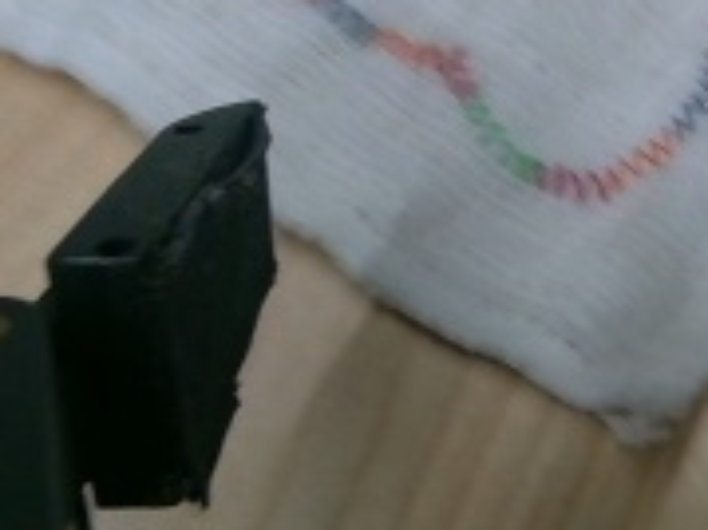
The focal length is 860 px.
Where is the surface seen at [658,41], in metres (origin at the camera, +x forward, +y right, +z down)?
(0.130, 0.049, -0.036)

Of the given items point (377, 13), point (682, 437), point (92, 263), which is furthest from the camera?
point (377, 13)

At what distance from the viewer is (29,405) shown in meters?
0.067

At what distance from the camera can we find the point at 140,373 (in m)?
0.078

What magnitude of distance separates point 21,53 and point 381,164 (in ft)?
0.209

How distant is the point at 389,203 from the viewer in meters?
0.130

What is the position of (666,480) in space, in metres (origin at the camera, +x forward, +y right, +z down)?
(0.113, 0.042, 0.029)

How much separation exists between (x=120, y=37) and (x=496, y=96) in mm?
63

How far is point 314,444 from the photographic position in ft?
0.399

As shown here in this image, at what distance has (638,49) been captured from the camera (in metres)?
0.131

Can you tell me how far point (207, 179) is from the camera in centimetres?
8.8

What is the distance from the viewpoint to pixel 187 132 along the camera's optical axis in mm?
99

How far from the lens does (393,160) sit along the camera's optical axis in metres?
0.131

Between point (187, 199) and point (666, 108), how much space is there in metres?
0.080

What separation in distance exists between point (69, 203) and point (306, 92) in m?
0.040

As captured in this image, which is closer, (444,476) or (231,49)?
(444,476)

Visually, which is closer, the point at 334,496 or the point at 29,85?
the point at 334,496

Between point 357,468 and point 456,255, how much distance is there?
3.3 centimetres

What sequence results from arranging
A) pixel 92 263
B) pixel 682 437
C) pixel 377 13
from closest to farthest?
pixel 92 263, pixel 682 437, pixel 377 13

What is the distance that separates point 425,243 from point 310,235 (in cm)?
1.7

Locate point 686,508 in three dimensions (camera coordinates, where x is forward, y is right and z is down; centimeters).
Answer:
(11.2, 4.4, 3.2)

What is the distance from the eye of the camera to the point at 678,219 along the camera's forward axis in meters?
0.122
